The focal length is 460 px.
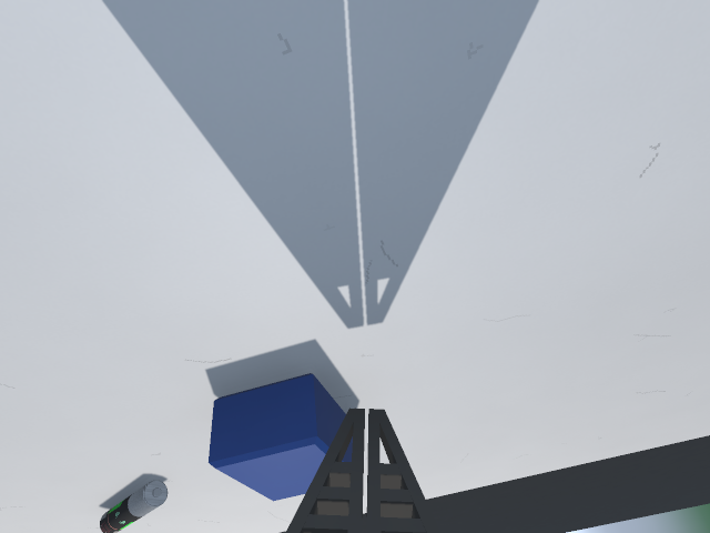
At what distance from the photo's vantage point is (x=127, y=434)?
160 millimetres

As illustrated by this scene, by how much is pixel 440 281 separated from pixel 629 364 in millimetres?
97

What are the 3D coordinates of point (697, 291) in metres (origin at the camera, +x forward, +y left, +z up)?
(0.135, -0.101, -0.007)

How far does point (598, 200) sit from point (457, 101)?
0.045 meters

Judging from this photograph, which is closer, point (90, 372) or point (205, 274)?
point (205, 274)

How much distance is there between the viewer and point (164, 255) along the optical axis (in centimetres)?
9.9

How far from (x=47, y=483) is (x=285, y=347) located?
13.2 centimetres

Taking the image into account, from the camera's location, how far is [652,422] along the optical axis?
215mm

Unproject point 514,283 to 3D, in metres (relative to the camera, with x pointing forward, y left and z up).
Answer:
(0.122, -0.042, -0.005)

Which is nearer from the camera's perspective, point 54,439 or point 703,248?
point 703,248

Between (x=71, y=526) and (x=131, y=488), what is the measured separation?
6.2 centimetres

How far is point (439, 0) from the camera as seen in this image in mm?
68

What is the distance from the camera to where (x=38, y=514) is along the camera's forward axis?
0.208 metres

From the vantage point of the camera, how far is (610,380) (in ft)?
0.572

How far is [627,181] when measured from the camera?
99 mm

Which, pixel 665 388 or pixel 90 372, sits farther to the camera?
pixel 665 388

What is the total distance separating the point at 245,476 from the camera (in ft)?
0.464
